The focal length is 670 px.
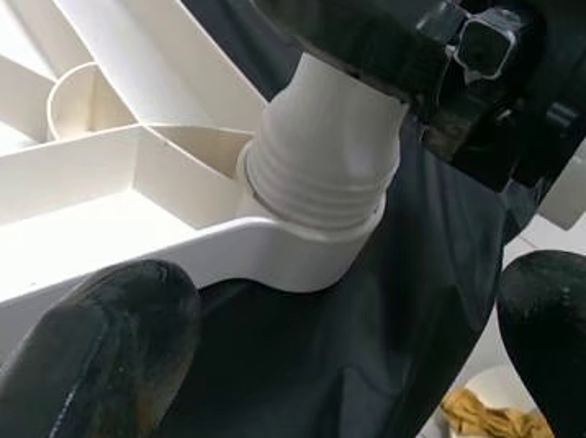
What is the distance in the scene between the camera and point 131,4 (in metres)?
0.318

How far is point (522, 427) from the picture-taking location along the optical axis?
95.1 cm

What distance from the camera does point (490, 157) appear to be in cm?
17.1

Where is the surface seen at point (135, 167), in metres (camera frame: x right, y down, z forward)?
(-0.059, -0.019, 0.248)

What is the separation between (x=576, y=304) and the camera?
7.9 cm

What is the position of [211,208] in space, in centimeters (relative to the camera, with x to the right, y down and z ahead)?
(-3.0, -0.4, 24.9)

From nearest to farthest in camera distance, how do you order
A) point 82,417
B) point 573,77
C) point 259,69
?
point 82,417 < point 573,77 < point 259,69

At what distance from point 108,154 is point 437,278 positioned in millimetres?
156

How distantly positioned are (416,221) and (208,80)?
0.117 meters

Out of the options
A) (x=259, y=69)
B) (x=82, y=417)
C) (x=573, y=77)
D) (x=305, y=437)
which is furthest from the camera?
(x=259, y=69)

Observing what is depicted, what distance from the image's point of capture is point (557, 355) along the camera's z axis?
83 mm

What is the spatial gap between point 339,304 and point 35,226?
0.120 m

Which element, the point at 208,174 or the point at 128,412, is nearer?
the point at 128,412

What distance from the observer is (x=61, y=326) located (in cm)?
7.2

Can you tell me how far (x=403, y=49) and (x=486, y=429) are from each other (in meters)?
0.900

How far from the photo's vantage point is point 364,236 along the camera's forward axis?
10.02 inches

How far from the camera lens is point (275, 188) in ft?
0.758

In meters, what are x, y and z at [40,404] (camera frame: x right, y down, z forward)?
(-0.023, 0.017, 0.062)

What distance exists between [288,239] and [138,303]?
15.9cm

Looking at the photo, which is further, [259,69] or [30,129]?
[259,69]

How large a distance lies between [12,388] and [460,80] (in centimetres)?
12.1

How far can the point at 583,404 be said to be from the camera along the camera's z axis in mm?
77

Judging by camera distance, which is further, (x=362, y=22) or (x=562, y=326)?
(x=362, y=22)
